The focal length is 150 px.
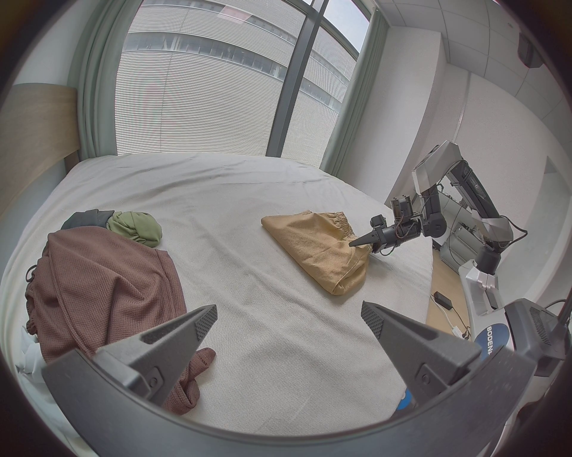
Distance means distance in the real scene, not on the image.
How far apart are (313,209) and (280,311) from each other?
1.391ft

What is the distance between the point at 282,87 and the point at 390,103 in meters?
1.391

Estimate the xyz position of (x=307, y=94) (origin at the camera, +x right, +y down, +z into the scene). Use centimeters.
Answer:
(21.6, -135.2, 124.1)

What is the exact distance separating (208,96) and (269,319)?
1.409m

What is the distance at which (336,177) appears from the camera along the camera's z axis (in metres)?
2.047

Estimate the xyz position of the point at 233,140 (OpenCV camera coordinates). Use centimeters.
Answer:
(-45.9, -77.7, 120.0)

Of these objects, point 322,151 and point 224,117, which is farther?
point 322,151

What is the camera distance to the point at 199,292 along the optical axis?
0.221 meters

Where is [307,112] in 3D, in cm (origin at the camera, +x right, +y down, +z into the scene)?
(22.2, -121.5, 137.4)

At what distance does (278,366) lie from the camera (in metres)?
0.163

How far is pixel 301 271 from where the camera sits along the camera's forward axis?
32.5 centimetres

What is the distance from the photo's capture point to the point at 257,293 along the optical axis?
0.830 ft

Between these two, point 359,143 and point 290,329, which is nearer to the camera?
point 290,329

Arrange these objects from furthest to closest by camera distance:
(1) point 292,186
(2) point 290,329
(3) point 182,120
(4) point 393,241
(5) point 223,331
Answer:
(3) point 182,120 > (1) point 292,186 > (4) point 393,241 > (2) point 290,329 > (5) point 223,331

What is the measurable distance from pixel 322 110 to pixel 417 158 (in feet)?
5.305

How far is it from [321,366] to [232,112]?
1.528 m

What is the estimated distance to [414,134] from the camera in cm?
132.4

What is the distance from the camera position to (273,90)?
112.6 cm

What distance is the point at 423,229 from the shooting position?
1.054ft

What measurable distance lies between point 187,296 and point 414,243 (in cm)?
90.9

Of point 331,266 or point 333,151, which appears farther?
point 333,151

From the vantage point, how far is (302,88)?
1.169 metres

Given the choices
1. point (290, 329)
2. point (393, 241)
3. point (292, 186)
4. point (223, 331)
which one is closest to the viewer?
point (223, 331)
